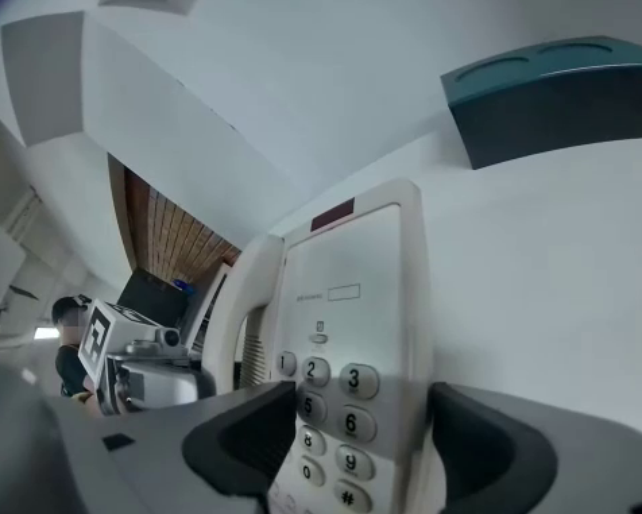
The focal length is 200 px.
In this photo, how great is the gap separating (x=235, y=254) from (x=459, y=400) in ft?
4.223

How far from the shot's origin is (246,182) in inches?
18.25

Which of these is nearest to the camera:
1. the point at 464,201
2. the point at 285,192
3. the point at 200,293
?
the point at 464,201

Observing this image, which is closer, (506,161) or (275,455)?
(275,455)

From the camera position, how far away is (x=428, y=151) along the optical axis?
234 millimetres

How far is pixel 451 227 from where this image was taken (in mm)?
150

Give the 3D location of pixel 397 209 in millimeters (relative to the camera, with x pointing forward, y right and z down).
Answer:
(82, 31, -21)

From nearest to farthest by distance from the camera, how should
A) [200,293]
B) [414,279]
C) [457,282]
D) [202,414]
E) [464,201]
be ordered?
[202,414] → [414,279] → [457,282] → [464,201] → [200,293]

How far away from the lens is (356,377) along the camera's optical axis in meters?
0.068

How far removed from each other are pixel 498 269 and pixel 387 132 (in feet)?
0.905

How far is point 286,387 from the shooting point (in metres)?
0.077

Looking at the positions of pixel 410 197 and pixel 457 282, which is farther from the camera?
pixel 457 282

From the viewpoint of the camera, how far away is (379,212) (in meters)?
0.088

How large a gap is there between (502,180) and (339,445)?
0.222m

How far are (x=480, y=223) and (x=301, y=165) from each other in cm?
34.0

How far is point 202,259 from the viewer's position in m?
1.390

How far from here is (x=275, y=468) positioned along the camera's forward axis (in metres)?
0.057

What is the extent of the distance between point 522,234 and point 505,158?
85mm

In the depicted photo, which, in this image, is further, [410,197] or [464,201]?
[464,201]

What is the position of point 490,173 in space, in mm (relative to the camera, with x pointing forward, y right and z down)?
(144, 150, -83)

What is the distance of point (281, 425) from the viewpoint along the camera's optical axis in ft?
0.221

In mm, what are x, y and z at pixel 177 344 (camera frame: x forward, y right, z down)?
(192, -159, 88)

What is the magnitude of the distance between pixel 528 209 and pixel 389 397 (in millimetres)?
162
